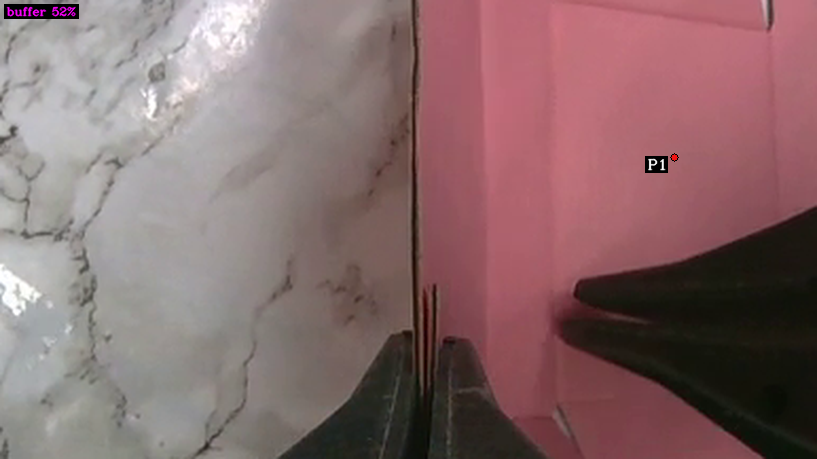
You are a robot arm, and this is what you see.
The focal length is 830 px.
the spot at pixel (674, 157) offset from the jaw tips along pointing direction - 10.1 centimetres
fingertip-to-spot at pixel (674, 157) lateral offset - 6.9 centimetres to the right
